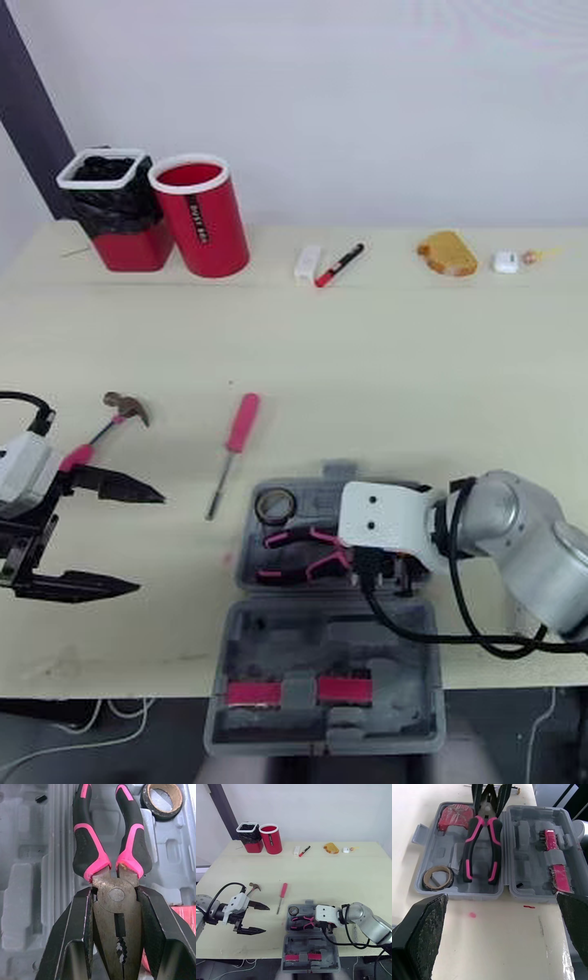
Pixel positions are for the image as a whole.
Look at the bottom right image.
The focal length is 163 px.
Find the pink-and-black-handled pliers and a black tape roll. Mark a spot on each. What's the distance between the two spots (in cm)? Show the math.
Pink-and-black-handled pliers: at (471, 845), depth ≈ 22.5 cm
Black tape roll: at (427, 878), depth ≈ 22.7 cm
Difference in the image plane ≈ 7.7 cm
Depth difference = 22.7 - 22.5 = 0.2 cm
Total distance = √(difference in the image plane² + depth difference²) = √(7.7² + 0.2²) = 7.7 cm
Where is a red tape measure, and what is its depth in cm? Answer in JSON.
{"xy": [454, 817], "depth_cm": 28.3}
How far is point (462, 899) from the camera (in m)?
0.221
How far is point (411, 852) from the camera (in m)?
0.269
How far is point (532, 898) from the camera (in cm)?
21.0
